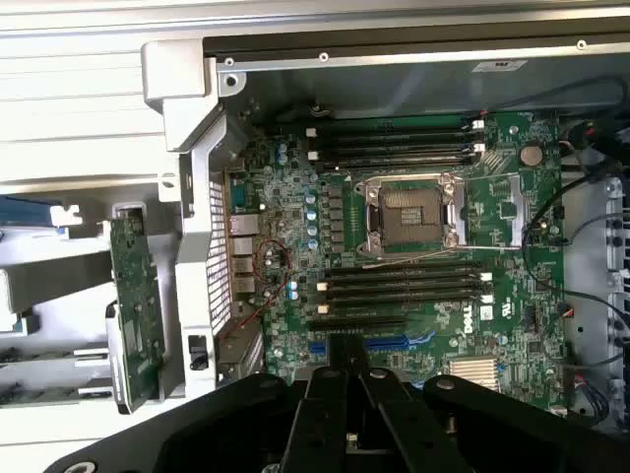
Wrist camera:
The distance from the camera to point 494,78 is 10.5 in.
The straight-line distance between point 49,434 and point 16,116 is 12.4 in.
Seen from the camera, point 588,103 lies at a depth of 13.4 in.
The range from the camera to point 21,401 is 13.9 in.
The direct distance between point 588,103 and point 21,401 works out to 22.9 in.
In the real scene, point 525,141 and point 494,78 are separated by 4.5 in, point to point.
